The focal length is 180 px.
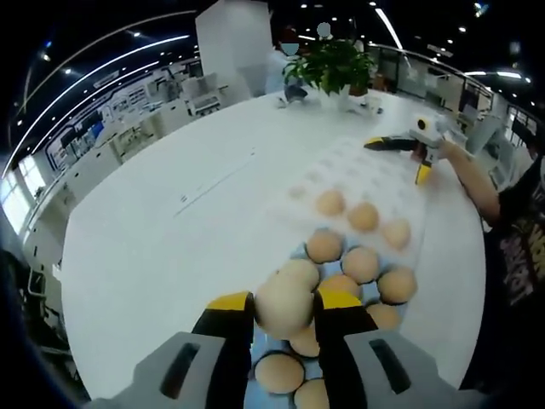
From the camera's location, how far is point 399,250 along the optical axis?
0.183 metres

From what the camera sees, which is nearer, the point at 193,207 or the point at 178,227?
the point at 178,227

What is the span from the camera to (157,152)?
1.884ft

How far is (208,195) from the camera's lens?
341mm

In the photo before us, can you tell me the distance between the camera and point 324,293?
0.314ft

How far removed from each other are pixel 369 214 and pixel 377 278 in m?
0.082

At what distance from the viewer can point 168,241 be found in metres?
0.266

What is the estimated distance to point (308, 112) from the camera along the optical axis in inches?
26.90

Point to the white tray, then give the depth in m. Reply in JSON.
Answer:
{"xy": [297, 252], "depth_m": 0.198}

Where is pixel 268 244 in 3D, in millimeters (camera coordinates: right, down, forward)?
(-15, 51, 250)

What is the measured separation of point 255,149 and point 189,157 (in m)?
0.208

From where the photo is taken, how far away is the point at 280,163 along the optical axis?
1.299 feet

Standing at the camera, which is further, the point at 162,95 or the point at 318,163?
the point at 162,95

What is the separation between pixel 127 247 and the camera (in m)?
0.259

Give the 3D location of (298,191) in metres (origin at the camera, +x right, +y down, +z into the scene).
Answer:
(0.030, -0.026, 0.278)

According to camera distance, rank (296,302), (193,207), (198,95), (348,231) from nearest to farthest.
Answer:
(296,302), (348,231), (193,207), (198,95)

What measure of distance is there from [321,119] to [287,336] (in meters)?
0.664

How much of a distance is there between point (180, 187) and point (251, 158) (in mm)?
185

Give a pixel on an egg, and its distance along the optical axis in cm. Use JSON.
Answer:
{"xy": [283, 305], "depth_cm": 8.9}
